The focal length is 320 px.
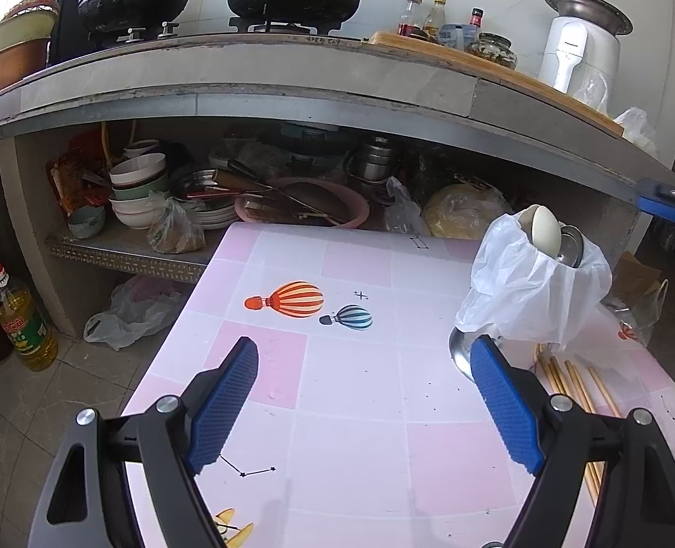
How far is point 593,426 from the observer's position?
0.057 metres

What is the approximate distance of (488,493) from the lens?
203mm

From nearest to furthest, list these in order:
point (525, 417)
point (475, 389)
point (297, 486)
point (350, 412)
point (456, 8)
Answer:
point (525, 417), point (297, 486), point (350, 412), point (475, 389), point (456, 8)

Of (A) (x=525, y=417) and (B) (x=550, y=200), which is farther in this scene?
(B) (x=550, y=200)

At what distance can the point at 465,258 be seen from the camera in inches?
20.02

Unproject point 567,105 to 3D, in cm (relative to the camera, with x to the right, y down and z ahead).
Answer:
(32.0, -23.7, 31.0)

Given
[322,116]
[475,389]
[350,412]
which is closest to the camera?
[350,412]

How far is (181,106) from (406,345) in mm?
450

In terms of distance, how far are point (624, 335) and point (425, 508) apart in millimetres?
485

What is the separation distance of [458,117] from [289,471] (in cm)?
41.9

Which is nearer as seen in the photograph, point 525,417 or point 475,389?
point 525,417

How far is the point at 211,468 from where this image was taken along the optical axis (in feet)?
0.661

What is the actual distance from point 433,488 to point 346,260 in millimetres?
322

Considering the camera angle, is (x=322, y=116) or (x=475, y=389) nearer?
(x=475, y=389)

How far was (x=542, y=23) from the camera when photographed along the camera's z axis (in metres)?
0.591

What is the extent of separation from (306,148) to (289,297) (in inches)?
20.24

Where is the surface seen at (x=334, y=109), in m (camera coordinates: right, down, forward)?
(-0.007, -0.217, 0.379)

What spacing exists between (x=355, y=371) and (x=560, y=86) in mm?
779

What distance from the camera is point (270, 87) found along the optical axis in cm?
32.9

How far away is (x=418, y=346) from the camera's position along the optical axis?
34.6cm

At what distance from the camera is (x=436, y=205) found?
0.632 m

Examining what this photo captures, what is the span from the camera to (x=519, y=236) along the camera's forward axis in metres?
0.239

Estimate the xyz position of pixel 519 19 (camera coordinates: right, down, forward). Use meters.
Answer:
(0.538, -0.776, 0.602)
